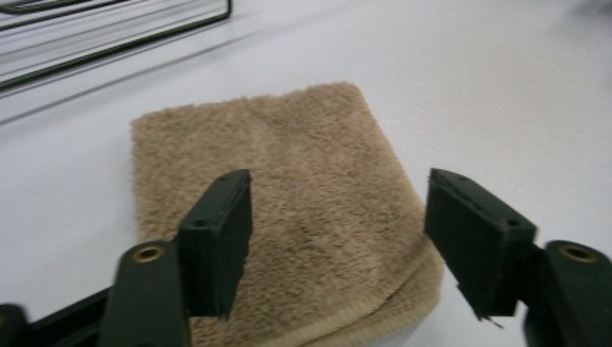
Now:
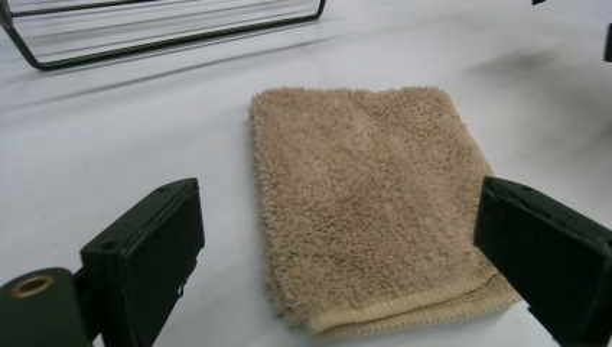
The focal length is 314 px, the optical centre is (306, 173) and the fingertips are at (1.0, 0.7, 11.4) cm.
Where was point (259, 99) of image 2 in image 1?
[135, 126]
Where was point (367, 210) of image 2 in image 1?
[253, 237]
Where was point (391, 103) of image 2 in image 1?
[293, 107]
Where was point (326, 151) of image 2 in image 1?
[215, 173]
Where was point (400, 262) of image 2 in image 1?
[284, 294]
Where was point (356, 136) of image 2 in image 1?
[251, 152]
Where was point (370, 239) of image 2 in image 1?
[253, 271]
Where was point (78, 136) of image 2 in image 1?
out of view
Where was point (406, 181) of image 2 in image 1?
[301, 197]
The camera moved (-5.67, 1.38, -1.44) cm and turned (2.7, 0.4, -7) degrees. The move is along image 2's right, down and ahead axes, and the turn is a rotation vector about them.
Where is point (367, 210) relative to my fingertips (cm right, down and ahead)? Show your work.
Match in image 1: (253, 237)
Lens distortion: small
Corrected for the turn = (253, 237) rotated by (-2.7, -0.4, 7) degrees = (242, 245)
Parallax in x = 242 - 367 = -125 px
Pixels from centre = 242 - 306 = -64 px
Depth = (focal length × move right - pixels from centre × move ahead) / parallax = (314 × (-5.67) - (-64) × (-1.44)) / (-125) = (-1780.38 - 92.16) / (-125) = -1872.54 / (-125) = 15.0 cm
Right of the camera = (x - centre x) × depth / focal length = (367 - 306) × 15.0 / 314 = 2.9 cm
Down from the camera = (y - centre y) × depth / focal length = (210 - 173) × 15.0 / 314 = 1.8 cm
Offset = (right, down, depth) - fingertips = (2.9, 1.8, 15.0) - (1.0, 0.7, 11.4) = (1.9, 1.1, 3.6) cm
Between the fingers? no
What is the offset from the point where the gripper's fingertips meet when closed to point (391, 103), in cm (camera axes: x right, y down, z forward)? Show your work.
Match in image 1: (293, 107)
Lens distortion: small
Corrected for the turn = (293, 107) rotated by (-2.7, -0.4, 7) degrees = (298, 121)
Parallax in x = 298 - 391 = -93 px
Pixels from centre = 298 - 306 = -8 px
Depth = (focal length × move right - pixels from centre × move ahead) / parallax = (314 × (-5.67) - (-8) × (-1.44)) / (-93) = (-1780.38 - 11.52) / (-93) = -1791.9 / (-93) = 19.3 cm
Right of the camera = (x - centre x) × depth / focal length = (391 - 306) × 19.3 / 314 = 5.2 cm
Down from the camera = (y - centre y) × depth / focal length = (103 - 173) × 19.3 / 314 = -4.3 cm
Offset = (right, down, depth) - fingertips = (5.2, -4.3, 19.3) - (1.0, 0.7, 11.4) = (4.2, -5.0, 7.9) cm
Between the fingers? no
